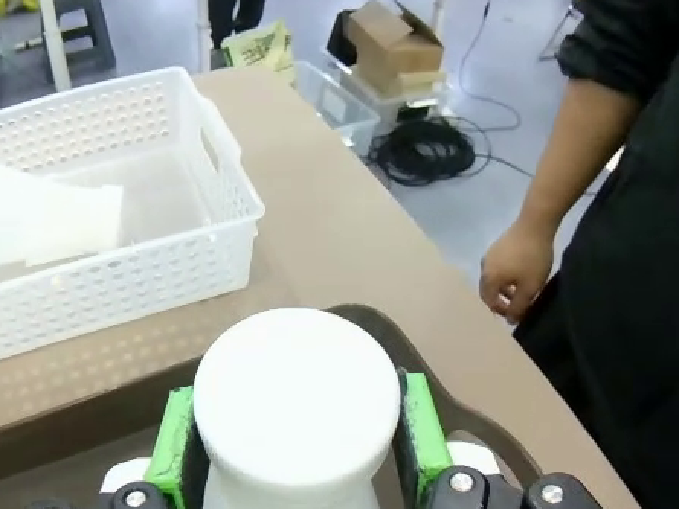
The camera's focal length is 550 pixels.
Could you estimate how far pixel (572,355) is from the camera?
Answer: 47.3 cm
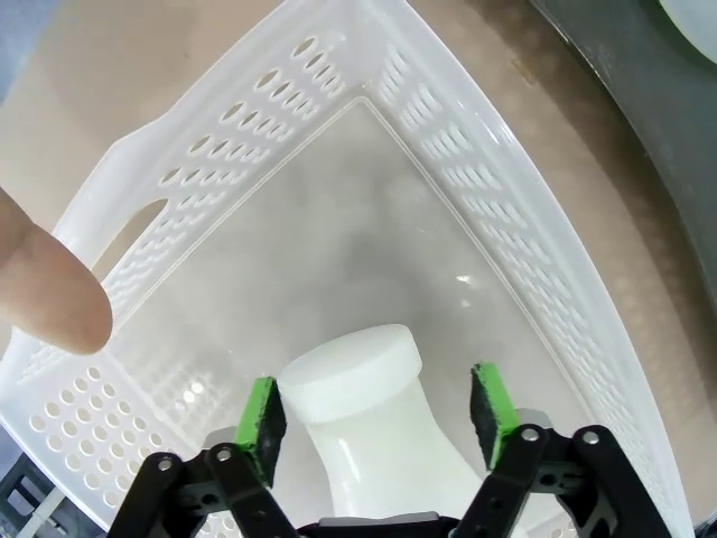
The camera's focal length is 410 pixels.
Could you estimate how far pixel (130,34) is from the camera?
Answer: 13.9 cm
